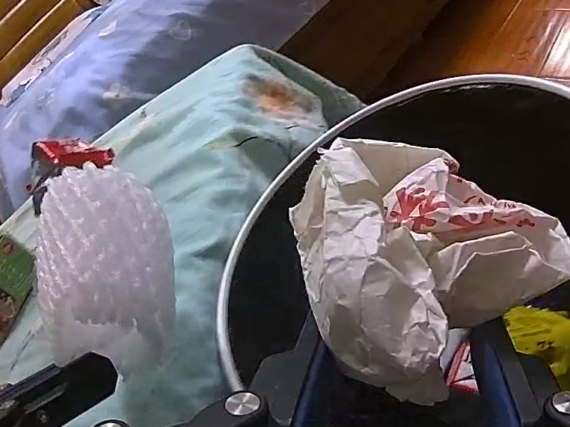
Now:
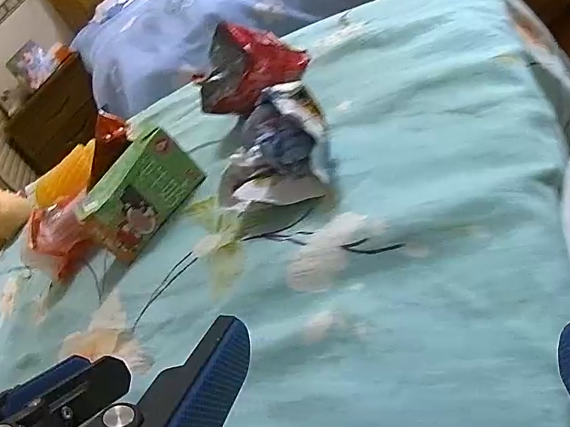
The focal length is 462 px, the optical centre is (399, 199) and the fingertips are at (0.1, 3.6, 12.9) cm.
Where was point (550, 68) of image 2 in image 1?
[278, 135]
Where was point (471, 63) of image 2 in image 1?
[192, 152]
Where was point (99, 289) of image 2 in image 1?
out of view
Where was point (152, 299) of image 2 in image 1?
[11, 367]
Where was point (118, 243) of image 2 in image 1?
out of view
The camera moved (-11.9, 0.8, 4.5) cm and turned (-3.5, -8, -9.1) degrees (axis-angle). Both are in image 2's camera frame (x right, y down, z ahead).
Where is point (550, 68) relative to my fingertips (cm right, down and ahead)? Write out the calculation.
In image 1: (278, 135)
Lens distortion: too large to triangulate
Depth ≈ 25.8 cm
Right of the camera ≈ 9.0 cm
Down from the camera ≈ -7.9 cm
Offset = (right, down, depth) − fingertips = (9.0, -7.9, 25.8) − (0.1, 3.6, 12.9) = (8.9, -11.5, 12.9) cm
Between the fingers? no
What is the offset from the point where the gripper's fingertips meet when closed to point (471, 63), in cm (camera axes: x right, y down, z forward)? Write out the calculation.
In image 1: (192, 152)
Lens distortion: too large to triangulate
Depth ≈ 22.7 cm
Right of the camera ≈ 3.7 cm
Down from the camera ≈ -6.9 cm
Offset = (right, down, depth) − fingertips = (3.7, -6.9, 22.7) − (0.1, 3.6, 12.9) = (3.6, -10.5, 9.8) cm
Between the fingers? no
